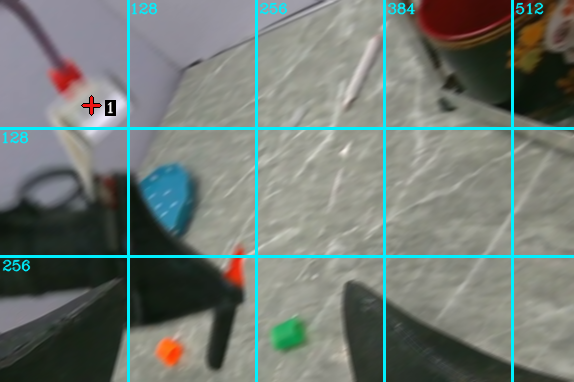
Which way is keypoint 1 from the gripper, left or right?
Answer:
left
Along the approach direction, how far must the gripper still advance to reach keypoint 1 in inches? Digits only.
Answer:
5.7
